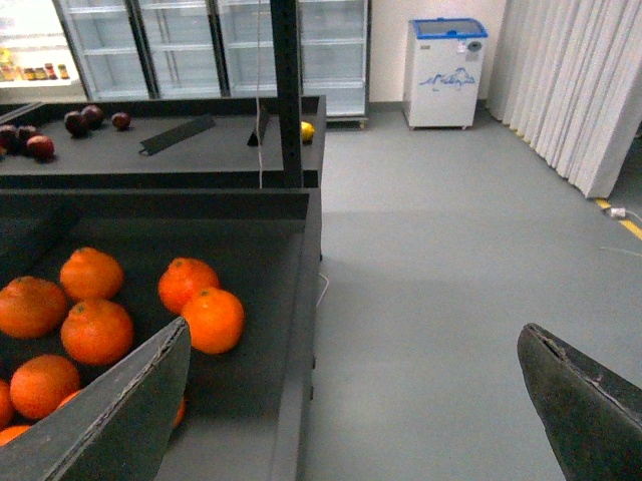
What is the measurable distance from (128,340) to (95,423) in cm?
57.4

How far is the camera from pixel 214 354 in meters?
0.582

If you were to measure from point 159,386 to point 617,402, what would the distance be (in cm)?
8.7

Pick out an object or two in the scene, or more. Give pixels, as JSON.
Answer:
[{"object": "black post", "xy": [287, 89]}, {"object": "small yellow fruit", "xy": [307, 130]}, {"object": "small white freezer", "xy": [446, 70]}]

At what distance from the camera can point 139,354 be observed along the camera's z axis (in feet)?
0.269

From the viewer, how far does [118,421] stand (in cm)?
7.0

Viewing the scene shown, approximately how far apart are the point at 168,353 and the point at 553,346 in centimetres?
8.3

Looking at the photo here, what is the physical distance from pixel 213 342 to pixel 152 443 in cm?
50.0

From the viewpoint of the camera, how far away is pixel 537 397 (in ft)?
0.299

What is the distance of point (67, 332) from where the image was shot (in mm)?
542

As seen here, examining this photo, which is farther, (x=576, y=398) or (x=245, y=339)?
(x=245, y=339)

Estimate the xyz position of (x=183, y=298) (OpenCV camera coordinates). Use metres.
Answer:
(-0.213, 0.081, 0.614)

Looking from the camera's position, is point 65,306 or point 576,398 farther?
point 65,306

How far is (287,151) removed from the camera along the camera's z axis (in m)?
0.845

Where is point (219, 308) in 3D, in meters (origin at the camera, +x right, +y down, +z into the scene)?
(-0.146, 0.090, 0.570)

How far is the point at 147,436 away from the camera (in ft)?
0.261

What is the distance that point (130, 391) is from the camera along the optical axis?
0.073 metres
